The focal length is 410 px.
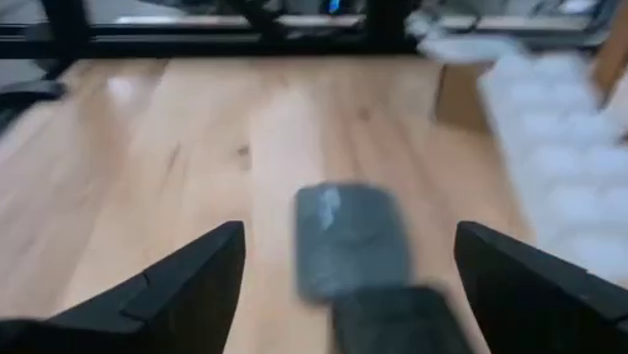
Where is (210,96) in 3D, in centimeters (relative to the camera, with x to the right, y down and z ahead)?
(-9.6, -7.5, 37.7)

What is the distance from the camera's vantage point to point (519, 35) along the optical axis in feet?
1.81

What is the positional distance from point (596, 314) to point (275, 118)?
304 mm

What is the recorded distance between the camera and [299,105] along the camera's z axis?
369 mm

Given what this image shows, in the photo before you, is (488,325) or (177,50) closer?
(488,325)

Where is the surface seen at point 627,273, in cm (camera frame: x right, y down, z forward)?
(14.2, 4.4, 18.2)

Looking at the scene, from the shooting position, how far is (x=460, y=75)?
1.054 feet

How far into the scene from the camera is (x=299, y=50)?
473 mm

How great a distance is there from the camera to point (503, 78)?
0.919ft

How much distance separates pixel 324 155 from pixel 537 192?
0.464ft

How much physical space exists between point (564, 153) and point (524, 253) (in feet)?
0.59

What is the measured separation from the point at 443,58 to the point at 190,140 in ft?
0.69

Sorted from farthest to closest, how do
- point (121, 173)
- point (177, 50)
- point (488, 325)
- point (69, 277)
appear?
point (177, 50), point (121, 173), point (69, 277), point (488, 325)

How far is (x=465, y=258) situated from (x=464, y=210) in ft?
0.54

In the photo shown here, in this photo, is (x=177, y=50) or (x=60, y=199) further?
(x=177, y=50)

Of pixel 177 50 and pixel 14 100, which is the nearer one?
pixel 14 100

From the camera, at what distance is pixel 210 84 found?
1.318ft

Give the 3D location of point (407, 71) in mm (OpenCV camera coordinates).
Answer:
(104, -118, 451)

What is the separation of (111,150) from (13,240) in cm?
9.6

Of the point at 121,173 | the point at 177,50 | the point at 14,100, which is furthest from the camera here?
the point at 177,50

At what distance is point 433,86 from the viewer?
1.366 ft

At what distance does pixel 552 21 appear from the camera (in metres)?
0.62

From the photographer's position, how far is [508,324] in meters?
0.08
